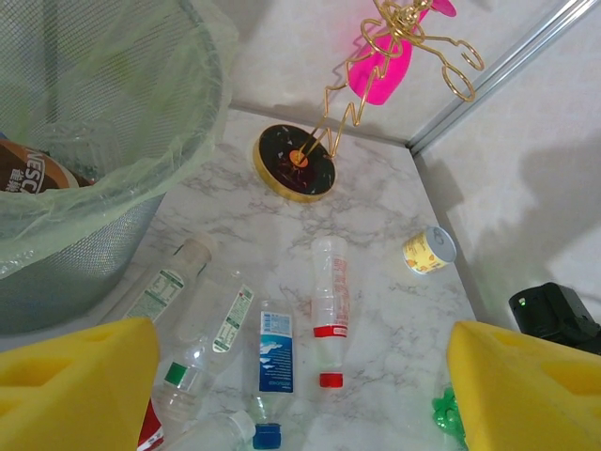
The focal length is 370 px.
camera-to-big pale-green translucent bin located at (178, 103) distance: 0.297 metres.
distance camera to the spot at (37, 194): 0.159 metres.
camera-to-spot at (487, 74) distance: 0.745 metres.
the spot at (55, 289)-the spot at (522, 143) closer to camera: The spot at (55, 289).
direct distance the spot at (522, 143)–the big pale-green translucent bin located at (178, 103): 0.678 metres.
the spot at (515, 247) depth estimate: 0.715 metres.
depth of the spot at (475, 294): 0.774 metres.
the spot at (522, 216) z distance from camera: 0.706 metres.
